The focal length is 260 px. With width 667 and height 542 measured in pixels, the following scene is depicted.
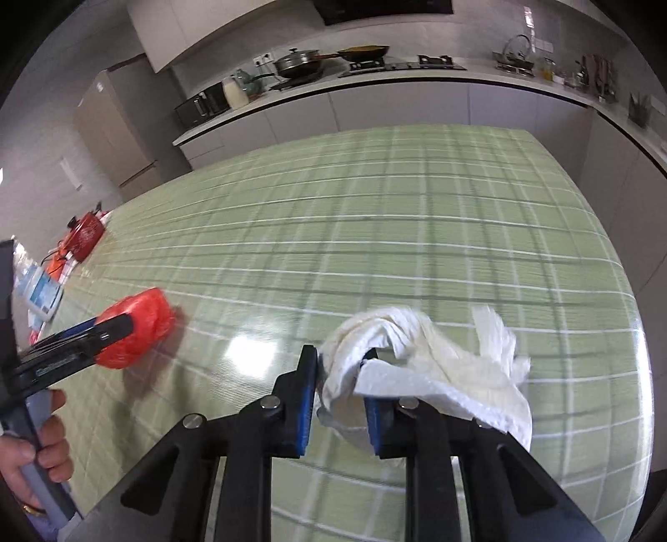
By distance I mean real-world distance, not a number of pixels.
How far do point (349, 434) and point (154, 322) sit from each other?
183 millimetres

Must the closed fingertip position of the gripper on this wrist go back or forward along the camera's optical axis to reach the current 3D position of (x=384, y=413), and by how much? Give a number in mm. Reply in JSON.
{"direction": "back", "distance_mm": 56}

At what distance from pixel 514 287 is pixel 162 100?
2559 mm

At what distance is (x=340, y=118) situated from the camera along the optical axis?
1.246 m

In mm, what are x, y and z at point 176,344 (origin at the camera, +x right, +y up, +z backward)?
(-142, -51, -193)

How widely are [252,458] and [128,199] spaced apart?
2.826 m

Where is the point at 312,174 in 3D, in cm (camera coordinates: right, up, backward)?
(-2.9, 14.1, -29.5)

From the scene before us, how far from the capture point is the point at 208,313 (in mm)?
204

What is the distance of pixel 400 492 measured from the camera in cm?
9.7

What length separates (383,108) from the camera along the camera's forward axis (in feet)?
3.724

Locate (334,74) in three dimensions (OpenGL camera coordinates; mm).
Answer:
(-7, 1367, -1218)

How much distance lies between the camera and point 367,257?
194 millimetres

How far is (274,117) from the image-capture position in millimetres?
1304

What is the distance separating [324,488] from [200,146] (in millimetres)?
2140

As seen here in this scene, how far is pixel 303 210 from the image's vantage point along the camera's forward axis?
0.826ft

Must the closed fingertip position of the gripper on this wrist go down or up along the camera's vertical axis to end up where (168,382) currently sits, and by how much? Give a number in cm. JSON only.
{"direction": "down", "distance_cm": 4.3}

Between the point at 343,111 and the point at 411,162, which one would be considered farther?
the point at 343,111

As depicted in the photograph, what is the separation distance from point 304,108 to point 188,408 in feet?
5.144

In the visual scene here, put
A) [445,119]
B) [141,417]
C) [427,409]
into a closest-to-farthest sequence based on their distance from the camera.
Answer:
[427,409], [141,417], [445,119]

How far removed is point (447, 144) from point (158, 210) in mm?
519

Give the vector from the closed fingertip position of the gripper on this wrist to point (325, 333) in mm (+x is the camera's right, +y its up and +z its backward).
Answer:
(-8, 7, -36)

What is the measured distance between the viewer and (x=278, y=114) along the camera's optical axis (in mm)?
1283

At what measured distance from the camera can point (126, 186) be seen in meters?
1.653

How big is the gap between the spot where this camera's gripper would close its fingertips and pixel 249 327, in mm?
86

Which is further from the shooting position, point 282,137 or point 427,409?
point 282,137

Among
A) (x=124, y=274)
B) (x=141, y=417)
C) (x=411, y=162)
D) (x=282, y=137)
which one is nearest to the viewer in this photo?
(x=141, y=417)

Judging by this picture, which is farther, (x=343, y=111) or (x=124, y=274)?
(x=343, y=111)
